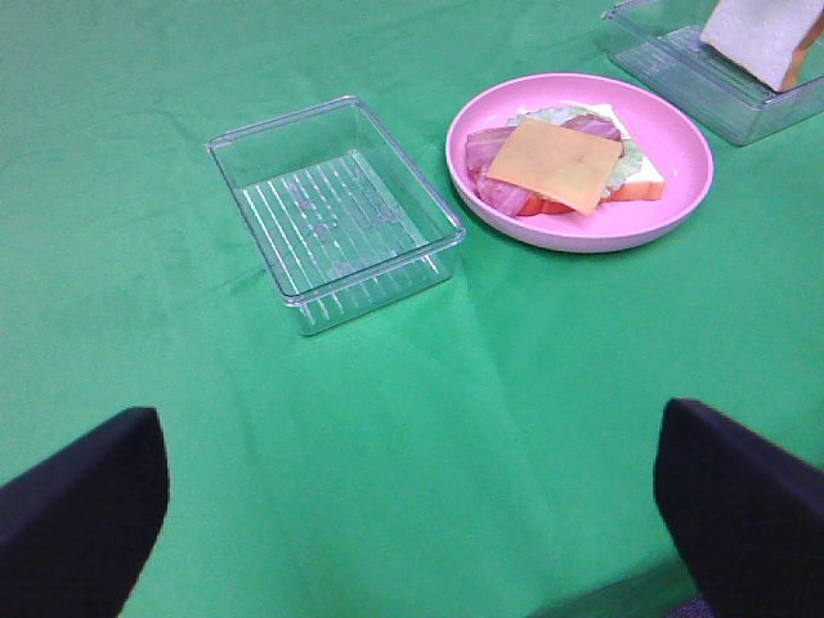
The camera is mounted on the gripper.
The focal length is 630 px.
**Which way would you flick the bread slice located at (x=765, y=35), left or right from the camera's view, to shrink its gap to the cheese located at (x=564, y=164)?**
Left.

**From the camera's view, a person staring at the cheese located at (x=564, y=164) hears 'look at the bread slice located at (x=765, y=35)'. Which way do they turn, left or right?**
Right.

